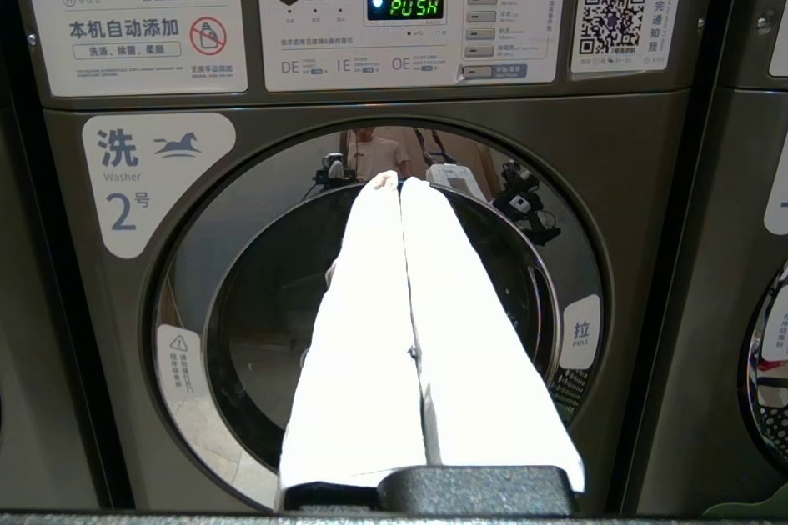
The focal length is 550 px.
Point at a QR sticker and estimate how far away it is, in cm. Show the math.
Location: (624, 23)
Endpoints: (576, 24), (673, 24)
Apparent size = 673 − 576 = 97 px
Physical size ≈ 9.9 cm
Distance = focal length × physical size / apparent size = 550 × 9.9 / 97 = 56.1 cm
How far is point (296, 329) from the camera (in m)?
0.64
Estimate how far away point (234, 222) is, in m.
0.58
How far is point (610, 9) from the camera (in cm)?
52.1
